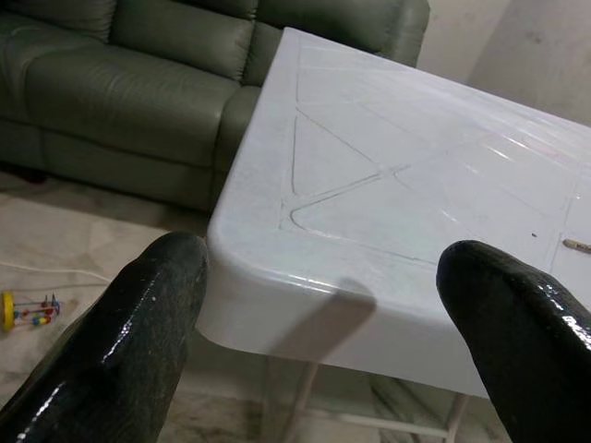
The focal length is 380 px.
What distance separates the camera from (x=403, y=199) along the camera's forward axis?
22.8cm

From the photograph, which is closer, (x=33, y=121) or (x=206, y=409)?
(x=206, y=409)

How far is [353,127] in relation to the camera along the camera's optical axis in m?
0.325

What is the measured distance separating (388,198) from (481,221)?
0.220ft

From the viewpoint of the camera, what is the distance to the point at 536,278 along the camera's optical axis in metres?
0.073

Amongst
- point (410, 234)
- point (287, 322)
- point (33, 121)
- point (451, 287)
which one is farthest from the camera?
point (33, 121)

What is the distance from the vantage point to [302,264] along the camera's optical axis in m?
0.144

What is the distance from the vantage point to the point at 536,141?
536mm

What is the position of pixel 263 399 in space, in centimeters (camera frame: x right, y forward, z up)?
(-8.3, 88.5, -42.6)

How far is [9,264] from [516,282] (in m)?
1.181

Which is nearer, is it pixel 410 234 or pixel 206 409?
pixel 410 234

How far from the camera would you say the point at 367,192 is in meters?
0.221

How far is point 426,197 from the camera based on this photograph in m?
0.242

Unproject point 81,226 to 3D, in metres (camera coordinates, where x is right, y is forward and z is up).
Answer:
(-0.653, 1.121, -0.020)

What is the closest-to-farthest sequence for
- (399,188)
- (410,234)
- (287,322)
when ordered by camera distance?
(287,322) → (410,234) → (399,188)

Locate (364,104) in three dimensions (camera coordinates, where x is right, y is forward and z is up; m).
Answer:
(0.072, 0.411, 0.127)

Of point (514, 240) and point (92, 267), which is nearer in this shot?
point (514, 240)

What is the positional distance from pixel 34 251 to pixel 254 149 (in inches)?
41.19

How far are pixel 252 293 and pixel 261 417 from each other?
83.8 centimetres

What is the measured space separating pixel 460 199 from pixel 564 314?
0.207 m

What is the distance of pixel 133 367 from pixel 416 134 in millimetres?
361

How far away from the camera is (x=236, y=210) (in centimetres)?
16.2

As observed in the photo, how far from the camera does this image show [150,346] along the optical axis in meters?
0.065
